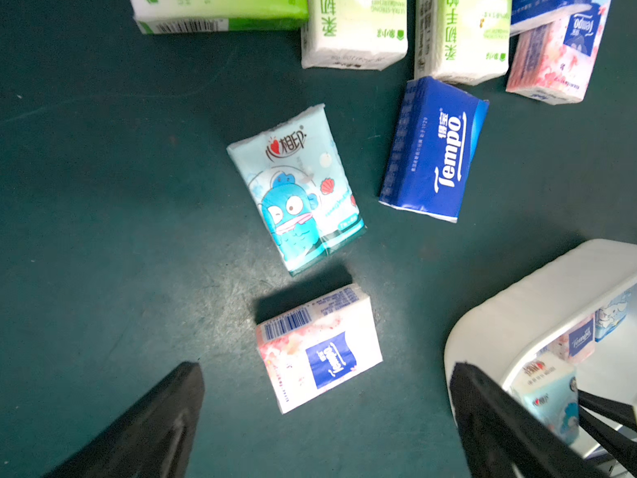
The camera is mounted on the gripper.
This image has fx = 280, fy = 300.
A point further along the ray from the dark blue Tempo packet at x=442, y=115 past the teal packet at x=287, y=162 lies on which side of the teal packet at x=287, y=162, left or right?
left

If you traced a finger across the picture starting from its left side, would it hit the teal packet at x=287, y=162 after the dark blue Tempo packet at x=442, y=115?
no

